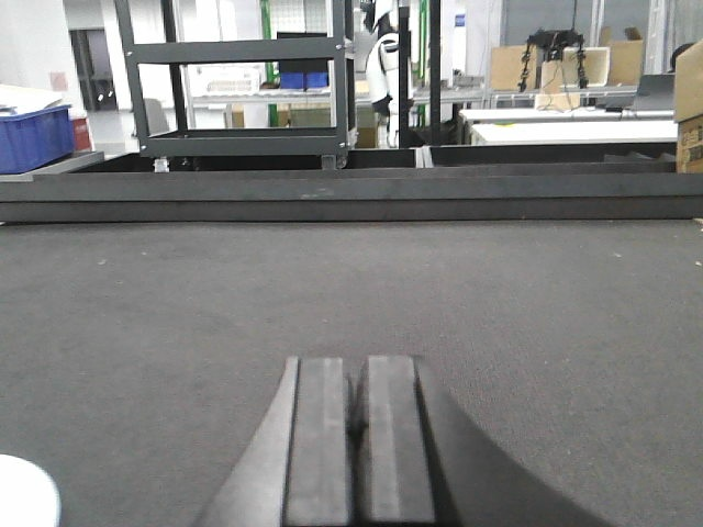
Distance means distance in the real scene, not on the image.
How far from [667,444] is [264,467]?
42.5 cm

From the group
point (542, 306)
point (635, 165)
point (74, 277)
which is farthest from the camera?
point (635, 165)

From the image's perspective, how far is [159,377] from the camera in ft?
1.687

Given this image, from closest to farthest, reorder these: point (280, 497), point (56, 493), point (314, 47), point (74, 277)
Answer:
point (280, 497), point (56, 493), point (74, 277), point (314, 47)

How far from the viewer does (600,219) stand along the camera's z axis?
35.76 inches

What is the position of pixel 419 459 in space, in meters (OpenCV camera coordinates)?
(0.010, 0.033, 0.083)

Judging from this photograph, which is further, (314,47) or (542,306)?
(314,47)

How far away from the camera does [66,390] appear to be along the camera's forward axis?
1.631 ft

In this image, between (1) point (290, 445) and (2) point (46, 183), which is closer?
(1) point (290, 445)

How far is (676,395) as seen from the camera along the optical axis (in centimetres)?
46.2

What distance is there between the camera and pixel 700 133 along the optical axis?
2.963 ft

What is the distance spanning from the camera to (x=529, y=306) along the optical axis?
2.059 feet

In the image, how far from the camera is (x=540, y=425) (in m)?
0.432

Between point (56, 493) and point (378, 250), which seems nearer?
point (56, 493)

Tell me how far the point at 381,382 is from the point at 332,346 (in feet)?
1.538

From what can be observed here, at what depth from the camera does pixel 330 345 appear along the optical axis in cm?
56.4

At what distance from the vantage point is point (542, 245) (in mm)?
812

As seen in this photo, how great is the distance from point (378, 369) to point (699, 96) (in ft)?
3.347

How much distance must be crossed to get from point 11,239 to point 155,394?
2.063 ft

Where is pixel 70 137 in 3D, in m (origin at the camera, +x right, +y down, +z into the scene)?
(-0.844, -0.328, 1.646)

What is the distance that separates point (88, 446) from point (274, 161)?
1.221m

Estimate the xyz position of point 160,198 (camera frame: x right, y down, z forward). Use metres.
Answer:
(-0.341, -0.087, 0.977)

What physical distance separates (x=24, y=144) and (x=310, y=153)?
0.768 meters
